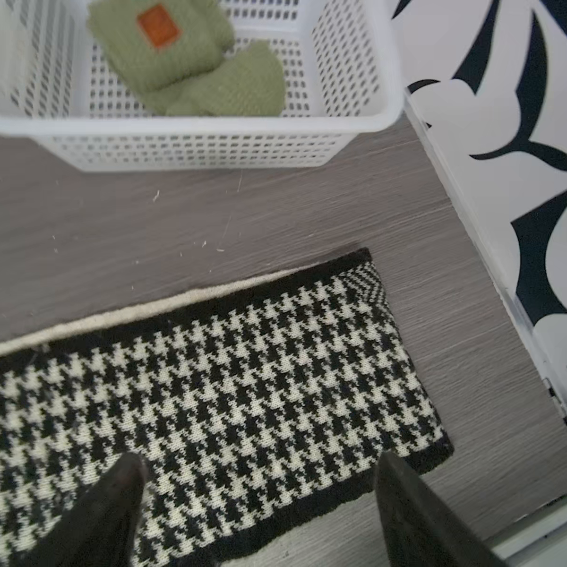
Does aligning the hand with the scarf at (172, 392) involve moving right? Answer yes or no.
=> no
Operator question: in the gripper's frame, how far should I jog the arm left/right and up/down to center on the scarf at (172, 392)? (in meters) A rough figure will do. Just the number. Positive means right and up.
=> -0.09, -0.12
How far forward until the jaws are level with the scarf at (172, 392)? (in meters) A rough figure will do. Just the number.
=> 0.15
